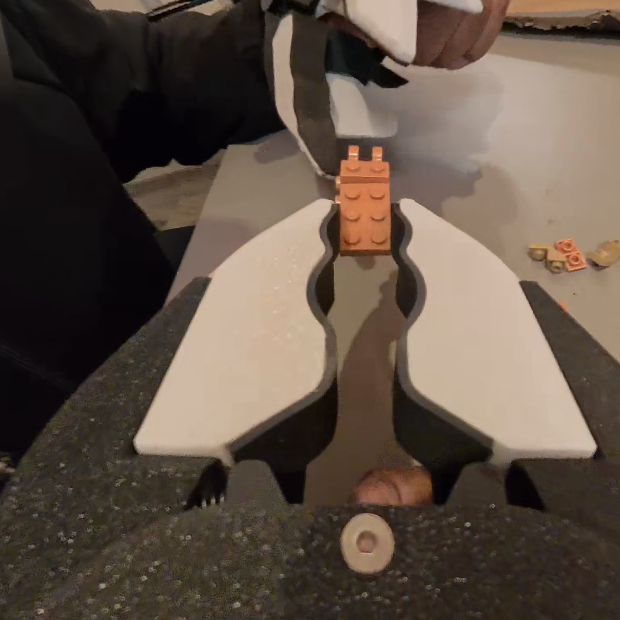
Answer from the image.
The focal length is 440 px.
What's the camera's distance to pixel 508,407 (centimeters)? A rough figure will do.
That's 7 centimeters.

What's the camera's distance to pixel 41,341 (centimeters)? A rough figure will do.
That's 24 centimeters.

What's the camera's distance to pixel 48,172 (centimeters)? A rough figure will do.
That's 27 centimeters.

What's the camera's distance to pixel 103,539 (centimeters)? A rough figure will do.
That's 6 centimeters.

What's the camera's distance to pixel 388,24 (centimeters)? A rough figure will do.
That's 12 centimeters.

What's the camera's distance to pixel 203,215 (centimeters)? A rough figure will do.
That's 33 centimeters.

